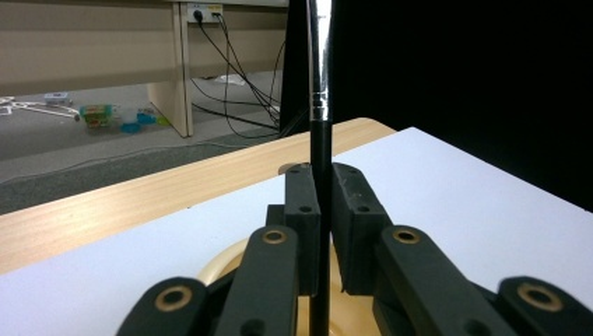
- dist the spot at 253,97 to the brush at 319,105? Give it in centimetres. Reply in plain English.
- Approximately 223.0 cm.
- dist the spot at 251,230 to the spot at 24,150? Give it in centimetres. Reply in plain English.
- Approximately 170.0 cm.
- dist the spot at 458,256 to the spot at 369,167? Give it in centimetres. Reply in plain English.
- Approximately 15.3 cm.
